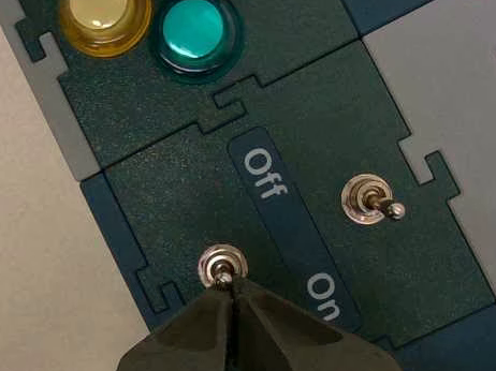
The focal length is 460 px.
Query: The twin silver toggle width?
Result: For the twin silver toggle, the width is 1.6cm.
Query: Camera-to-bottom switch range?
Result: The bottom switch sits 15.7cm from the camera.
